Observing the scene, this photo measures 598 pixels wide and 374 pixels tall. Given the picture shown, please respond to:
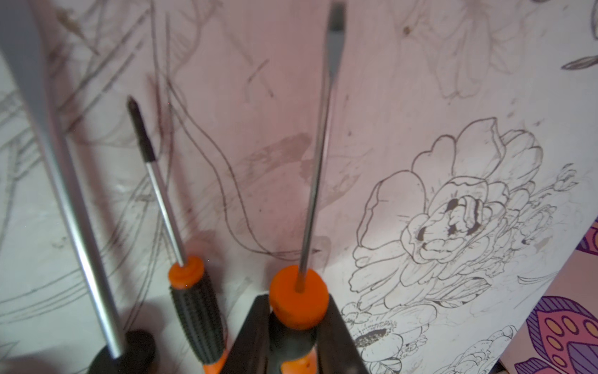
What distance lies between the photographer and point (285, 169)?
8.1cm

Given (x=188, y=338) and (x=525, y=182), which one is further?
(x=525, y=182)

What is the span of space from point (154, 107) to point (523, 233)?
0.203 metres

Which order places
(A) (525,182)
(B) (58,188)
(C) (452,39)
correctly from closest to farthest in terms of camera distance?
(B) (58,188), (C) (452,39), (A) (525,182)

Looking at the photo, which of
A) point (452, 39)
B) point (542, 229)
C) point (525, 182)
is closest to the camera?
point (452, 39)

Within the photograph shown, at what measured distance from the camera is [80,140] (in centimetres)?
5.9

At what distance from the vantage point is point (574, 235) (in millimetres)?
176

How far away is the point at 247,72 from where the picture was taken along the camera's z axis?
6.3 cm

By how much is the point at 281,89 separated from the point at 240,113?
0.013m

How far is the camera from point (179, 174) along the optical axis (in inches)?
2.78

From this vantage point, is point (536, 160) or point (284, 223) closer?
point (284, 223)

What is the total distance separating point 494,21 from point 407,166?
52 mm

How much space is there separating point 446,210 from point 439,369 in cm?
18.1

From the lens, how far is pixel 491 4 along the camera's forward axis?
0.246ft

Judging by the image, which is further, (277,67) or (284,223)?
(284,223)

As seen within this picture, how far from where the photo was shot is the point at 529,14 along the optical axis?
0.265 ft

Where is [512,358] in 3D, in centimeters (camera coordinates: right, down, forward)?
(26.1, 19.6, 31.2)

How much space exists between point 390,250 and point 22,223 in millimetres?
134

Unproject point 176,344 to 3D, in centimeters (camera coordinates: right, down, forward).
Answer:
(-5.3, 6.3, 10.6)

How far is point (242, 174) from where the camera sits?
3.02 inches

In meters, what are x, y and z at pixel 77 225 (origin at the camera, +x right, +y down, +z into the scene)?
(-0.058, 0.009, 0.061)

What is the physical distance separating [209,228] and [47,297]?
54mm

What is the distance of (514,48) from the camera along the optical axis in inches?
3.37
